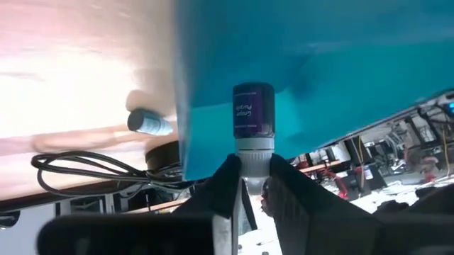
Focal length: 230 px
What is the longest dimension of the purple-labelled bottle at pixel (x=252, y=93) in cm? Format: JSON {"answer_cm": 4.8}
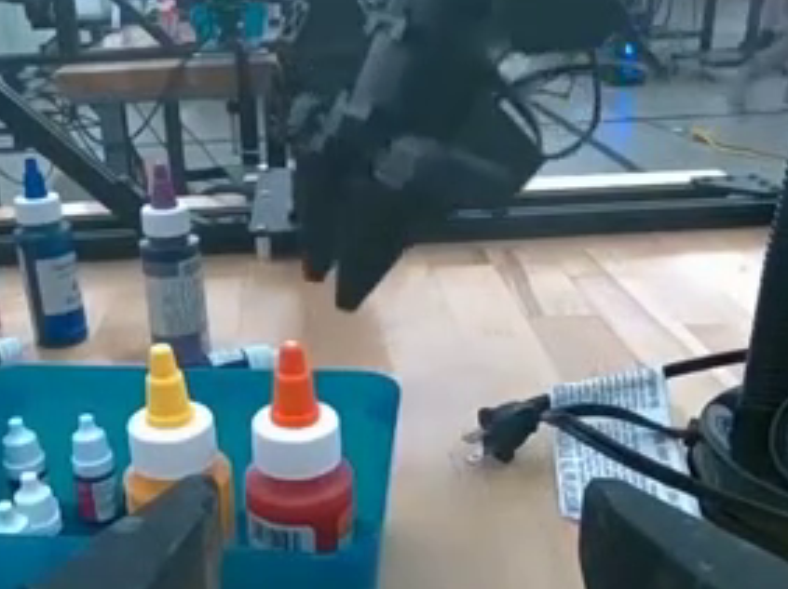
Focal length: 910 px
What is the longest dimension of the red-capped bottle at pixel (x=297, y=478) in cm? Format: JSON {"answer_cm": 6.2}
